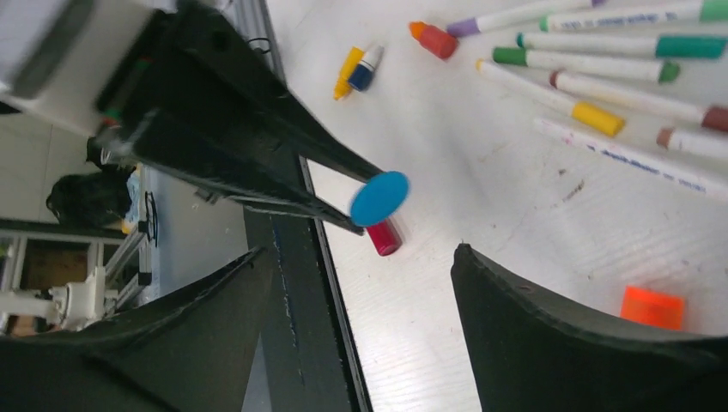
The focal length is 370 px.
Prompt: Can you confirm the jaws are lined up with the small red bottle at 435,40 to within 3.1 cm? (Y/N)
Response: N

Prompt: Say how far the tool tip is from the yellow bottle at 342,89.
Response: approx. 31 cm

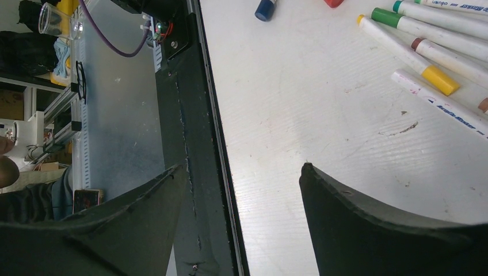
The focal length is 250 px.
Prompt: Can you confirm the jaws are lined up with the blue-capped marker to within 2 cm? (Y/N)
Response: N

